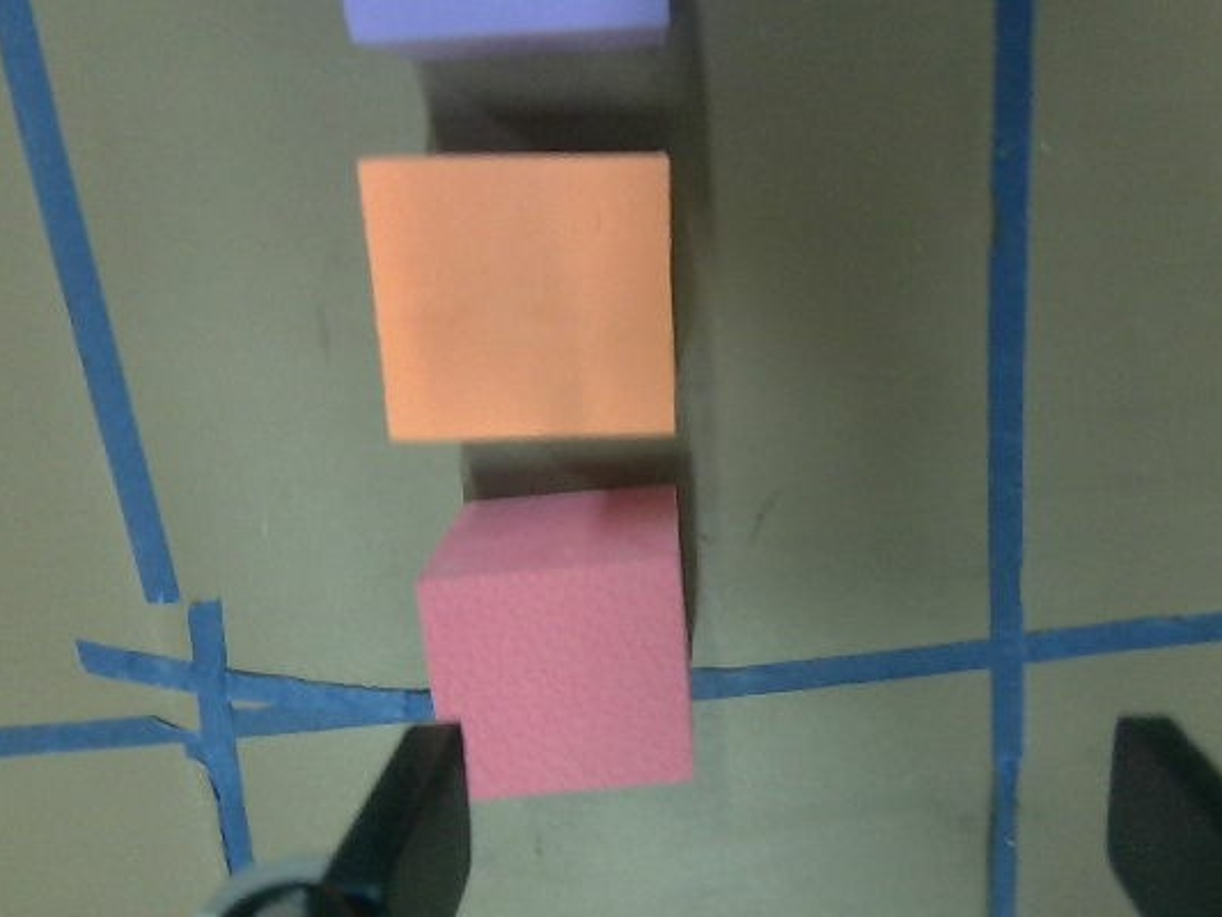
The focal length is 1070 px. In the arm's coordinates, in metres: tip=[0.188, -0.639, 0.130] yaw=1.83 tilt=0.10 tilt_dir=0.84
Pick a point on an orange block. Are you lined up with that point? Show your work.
Orange block: at (521, 269)
Going straight down, the gripper lands at: (735, 468)
Error right in the image ≈ -0.046 m
Error up in the image ≈ 0.062 m
Image right, in the arm's axes = (cos(yaw), sin(yaw)) = (cos(1.83), sin(1.83)) = (-0.256, 0.967)
Image up, in the arm's axes = (-sin(yaw), cos(yaw)) = (-0.967, -0.256)
Move = error right × image right + error up × image up = -0.046 × (-0.256, 0.967) + 0.062 × (-0.967, -0.256) = (-0.048, -0.060) m
New position = tip + move = (0.188, -0.639) + (-0.048, -0.060) = (0.140, -0.699) m
Length of the move = √((-0.048)² + (-0.060)²) = 0.077 m
Lined up (within 0.02 m)? 0.077 ≥ 0.02, so no
